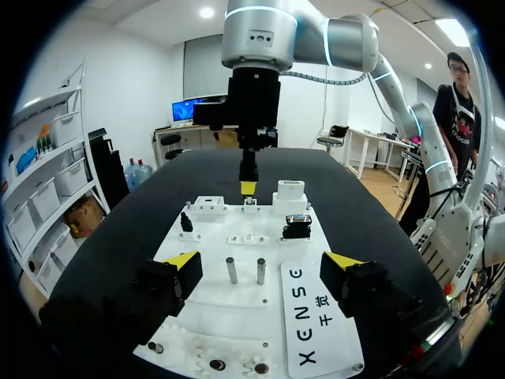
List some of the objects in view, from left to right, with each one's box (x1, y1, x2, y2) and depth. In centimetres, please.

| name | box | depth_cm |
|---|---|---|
| plastic water bottle | [124, 158, 138, 192] | 147.4 |
| plastic water bottle | [135, 159, 152, 186] | 154.3 |
| black stool | [160, 133, 184, 160] | 180.2 |
| computer monitor | [172, 98, 203, 122] | 238.9 |
| metal peg | [226, 257, 238, 284] | 15.1 |
| metal peg | [257, 258, 266, 285] | 14.7 |
| black stool | [317, 126, 349, 153] | 180.9 |

